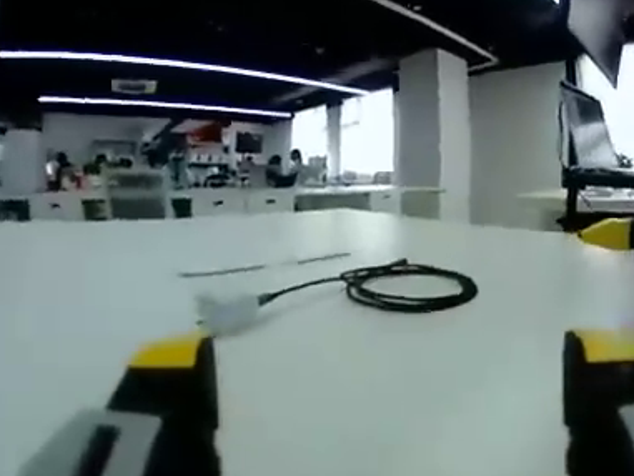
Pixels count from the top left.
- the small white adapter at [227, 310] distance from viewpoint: 30 centimetres
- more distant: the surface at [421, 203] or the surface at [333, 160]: the surface at [333, 160]
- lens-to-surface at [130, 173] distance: 187 centimetres
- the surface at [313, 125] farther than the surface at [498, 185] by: 178 centimetres
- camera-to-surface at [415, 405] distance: 19 centimetres
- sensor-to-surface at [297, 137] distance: 681 centimetres
